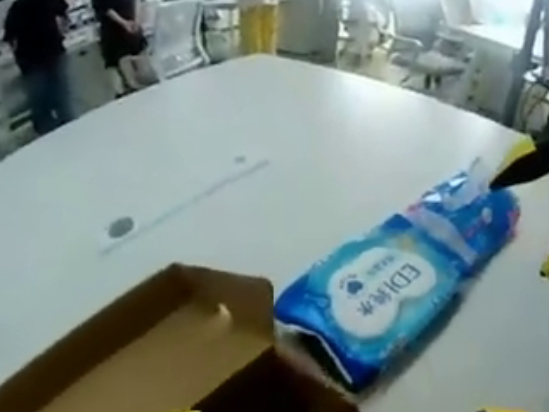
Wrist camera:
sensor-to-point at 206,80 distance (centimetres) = 96.6
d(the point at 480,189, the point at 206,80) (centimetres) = 80.5
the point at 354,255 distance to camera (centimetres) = 33.8
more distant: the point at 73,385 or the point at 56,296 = point at 56,296
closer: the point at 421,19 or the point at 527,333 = point at 527,333
